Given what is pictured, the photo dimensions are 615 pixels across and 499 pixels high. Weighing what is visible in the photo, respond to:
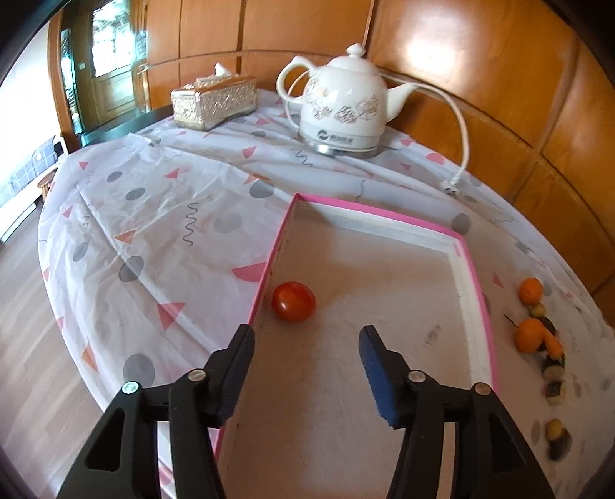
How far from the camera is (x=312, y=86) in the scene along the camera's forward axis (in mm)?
293

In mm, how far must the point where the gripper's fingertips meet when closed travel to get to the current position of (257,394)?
58

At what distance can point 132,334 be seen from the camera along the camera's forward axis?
14.6cm

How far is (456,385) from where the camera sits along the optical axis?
0.148 m

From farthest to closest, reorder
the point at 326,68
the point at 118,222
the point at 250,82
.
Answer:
the point at 250,82, the point at 326,68, the point at 118,222

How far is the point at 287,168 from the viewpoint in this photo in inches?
11.56

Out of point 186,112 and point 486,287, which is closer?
point 486,287

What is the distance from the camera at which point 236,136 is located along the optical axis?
35.6cm

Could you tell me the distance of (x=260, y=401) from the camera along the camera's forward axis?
13.4 cm

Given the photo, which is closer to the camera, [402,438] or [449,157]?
[402,438]

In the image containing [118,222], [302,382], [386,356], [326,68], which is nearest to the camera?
[386,356]

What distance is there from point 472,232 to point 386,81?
33.7 cm

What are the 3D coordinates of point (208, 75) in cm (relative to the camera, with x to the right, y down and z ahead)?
(-32.2, -63.7, 53.7)

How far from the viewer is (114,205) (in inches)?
9.28

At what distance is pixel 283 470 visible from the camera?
0.107 meters

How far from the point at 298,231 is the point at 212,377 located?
0.173 m

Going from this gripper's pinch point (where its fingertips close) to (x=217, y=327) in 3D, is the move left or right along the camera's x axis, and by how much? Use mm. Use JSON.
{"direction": "left", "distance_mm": 66}

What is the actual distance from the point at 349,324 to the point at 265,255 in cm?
9.6

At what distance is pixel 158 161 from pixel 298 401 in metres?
0.400

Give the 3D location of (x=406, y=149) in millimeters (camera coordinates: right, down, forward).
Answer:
(196, -231, 389)

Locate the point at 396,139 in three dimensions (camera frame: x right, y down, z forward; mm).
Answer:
(177, -253, 391)

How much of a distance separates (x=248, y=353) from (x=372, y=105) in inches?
14.30

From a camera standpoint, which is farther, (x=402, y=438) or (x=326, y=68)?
(x=326, y=68)

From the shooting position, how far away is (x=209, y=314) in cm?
16.8

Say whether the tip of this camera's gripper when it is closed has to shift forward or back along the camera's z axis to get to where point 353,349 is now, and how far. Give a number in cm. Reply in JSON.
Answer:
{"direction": "forward", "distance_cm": 3.3}

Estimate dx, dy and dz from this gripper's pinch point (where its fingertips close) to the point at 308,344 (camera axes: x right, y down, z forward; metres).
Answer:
(0.002, 0.020, 0.032)
